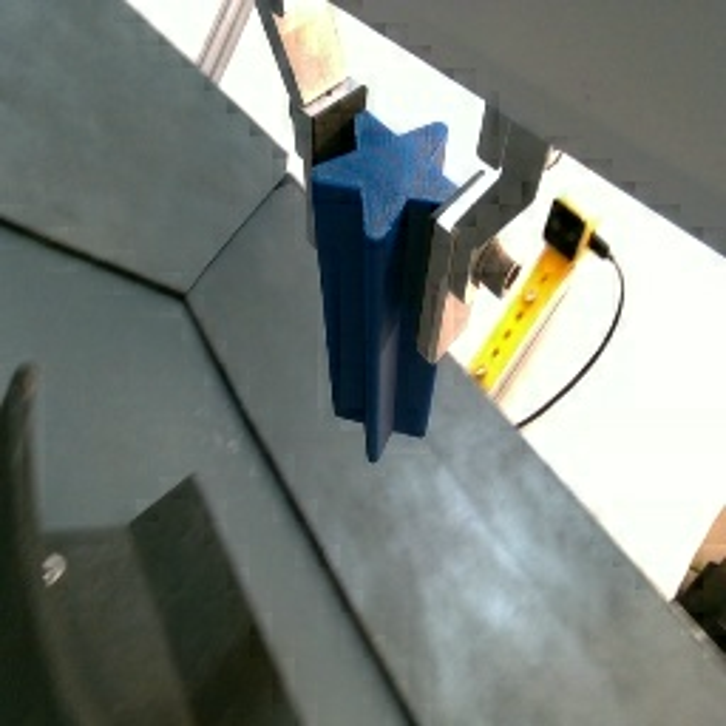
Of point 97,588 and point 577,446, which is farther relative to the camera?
point 577,446

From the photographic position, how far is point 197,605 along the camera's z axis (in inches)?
8.67

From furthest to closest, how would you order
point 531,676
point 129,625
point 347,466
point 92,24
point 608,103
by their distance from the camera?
point 92,24
point 347,466
point 531,676
point 129,625
point 608,103

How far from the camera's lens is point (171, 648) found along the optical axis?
211mm

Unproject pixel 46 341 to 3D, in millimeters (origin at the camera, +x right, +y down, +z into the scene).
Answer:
(-214, -13, 306)

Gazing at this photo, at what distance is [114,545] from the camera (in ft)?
0.750

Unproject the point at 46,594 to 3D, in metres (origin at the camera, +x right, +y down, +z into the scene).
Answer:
(-0.096, 0.054, 0.138)

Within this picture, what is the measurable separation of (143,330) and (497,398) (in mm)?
382

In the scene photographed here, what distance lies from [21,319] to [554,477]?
0.426 meters

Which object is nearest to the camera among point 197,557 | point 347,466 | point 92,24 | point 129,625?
point 129,625

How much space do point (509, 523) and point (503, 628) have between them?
0.216 ft

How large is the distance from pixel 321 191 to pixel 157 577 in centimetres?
18.3

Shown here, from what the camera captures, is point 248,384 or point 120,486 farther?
point 248,384

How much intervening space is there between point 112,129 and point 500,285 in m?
0.447

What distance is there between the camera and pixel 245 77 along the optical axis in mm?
887

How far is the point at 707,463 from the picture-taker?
1.132 ft

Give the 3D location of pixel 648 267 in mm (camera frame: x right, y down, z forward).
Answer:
(301, -76, 451)

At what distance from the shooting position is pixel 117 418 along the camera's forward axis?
30.4 cm

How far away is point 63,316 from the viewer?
33.9cm

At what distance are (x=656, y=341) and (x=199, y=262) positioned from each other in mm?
477

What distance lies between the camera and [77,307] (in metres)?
0.359

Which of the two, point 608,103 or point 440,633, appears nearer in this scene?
point 608,103

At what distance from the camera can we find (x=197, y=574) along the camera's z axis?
228mm
